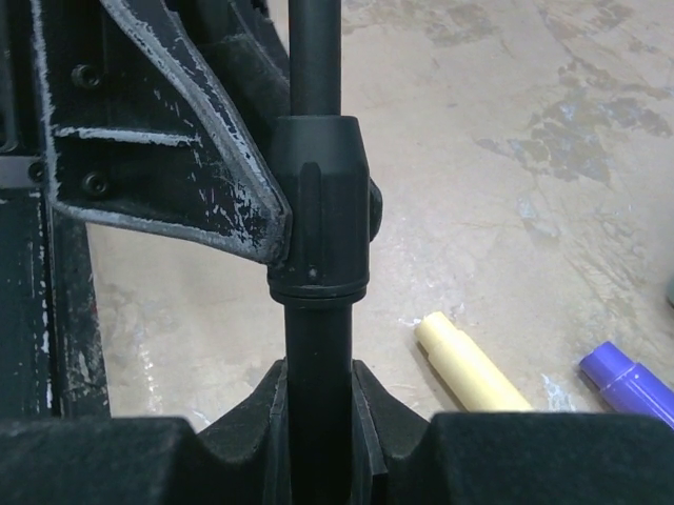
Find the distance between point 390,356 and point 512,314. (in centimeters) 9.5 cm
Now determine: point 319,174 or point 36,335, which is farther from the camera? point 36,335
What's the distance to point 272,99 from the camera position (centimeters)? 11.3 cm
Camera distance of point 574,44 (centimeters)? 49.6 cm
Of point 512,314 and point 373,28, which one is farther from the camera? point 373,28
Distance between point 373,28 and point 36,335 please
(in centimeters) 47.4 cm
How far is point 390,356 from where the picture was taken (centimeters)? 32.5 cm
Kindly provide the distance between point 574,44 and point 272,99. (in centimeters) 50.6 cm
